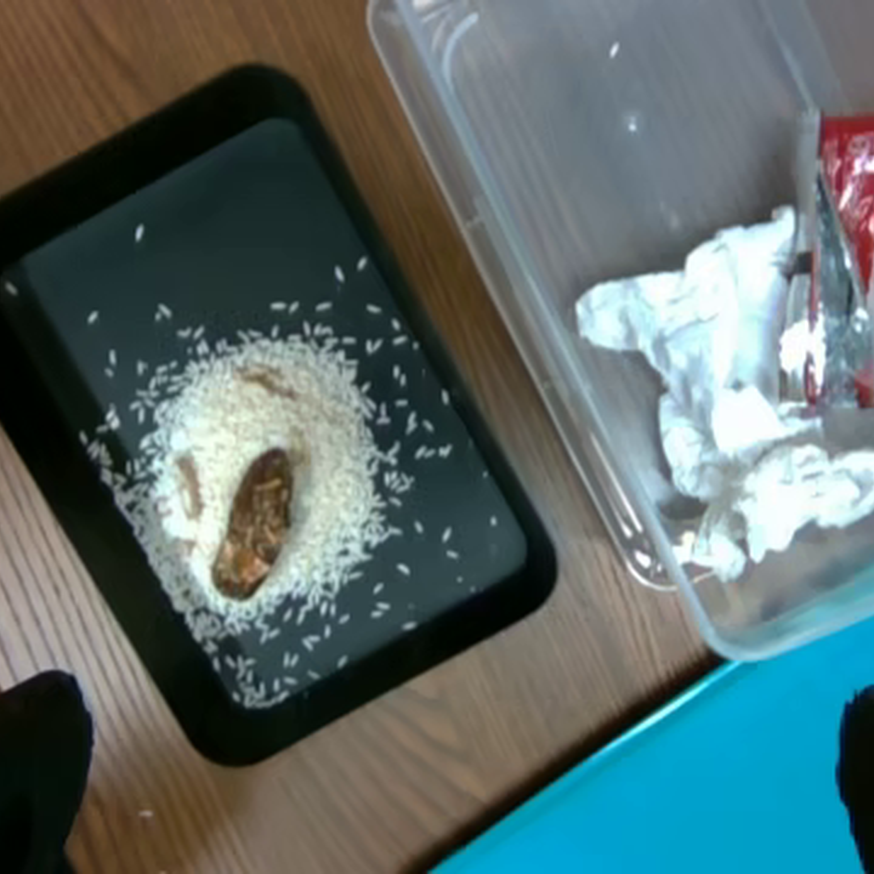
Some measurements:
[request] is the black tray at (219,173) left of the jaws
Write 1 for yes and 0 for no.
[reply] 1
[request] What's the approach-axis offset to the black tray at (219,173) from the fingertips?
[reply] roughly 12.4 inches
